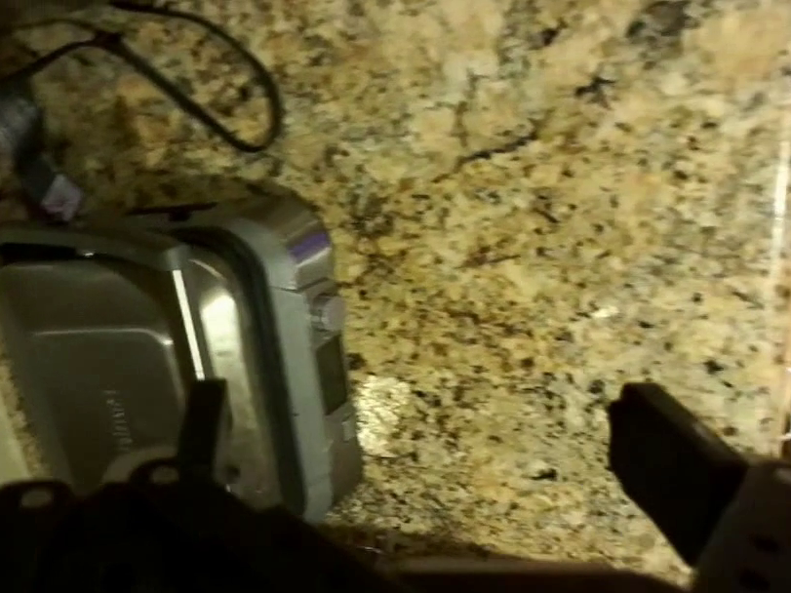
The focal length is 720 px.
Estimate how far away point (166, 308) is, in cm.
51.0
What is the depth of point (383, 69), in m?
0.53
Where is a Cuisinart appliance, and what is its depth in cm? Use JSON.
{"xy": [189, 310], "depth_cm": 44.0}
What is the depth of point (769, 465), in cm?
12.1
